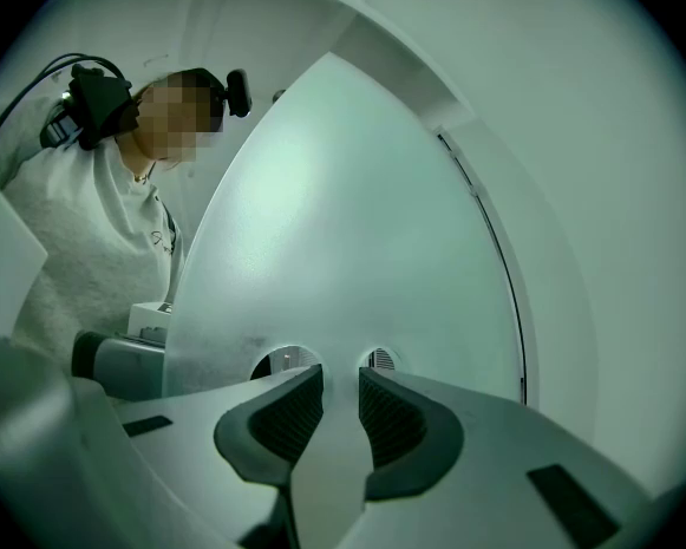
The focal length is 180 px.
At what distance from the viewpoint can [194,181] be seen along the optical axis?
2316mm

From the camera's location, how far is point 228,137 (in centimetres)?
202.4

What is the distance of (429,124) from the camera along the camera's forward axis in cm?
100.3

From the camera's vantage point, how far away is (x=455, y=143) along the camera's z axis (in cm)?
81.2

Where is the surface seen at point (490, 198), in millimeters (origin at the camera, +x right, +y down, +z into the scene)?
(656, -336, 631)

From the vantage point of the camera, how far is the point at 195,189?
2.409m

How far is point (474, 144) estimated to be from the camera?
70.5 cm

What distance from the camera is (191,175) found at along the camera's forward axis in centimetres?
224.4

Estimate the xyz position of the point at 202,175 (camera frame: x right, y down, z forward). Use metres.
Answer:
(-2.347, -1.678, 2.295)

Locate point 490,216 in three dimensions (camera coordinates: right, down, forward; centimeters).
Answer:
(63.6, -24.9, 62.6)

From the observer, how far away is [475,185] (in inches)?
27.57

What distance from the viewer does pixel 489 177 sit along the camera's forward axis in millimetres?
636
